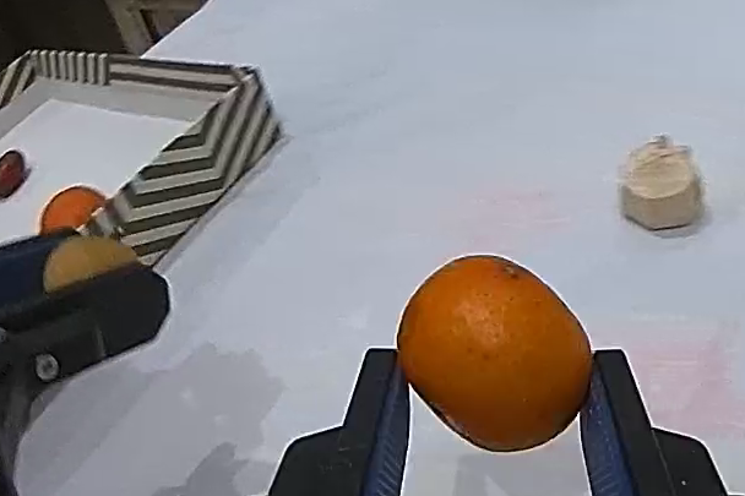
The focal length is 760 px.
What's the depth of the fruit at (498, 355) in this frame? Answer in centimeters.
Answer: 10.7
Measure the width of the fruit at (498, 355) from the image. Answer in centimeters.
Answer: 3.1
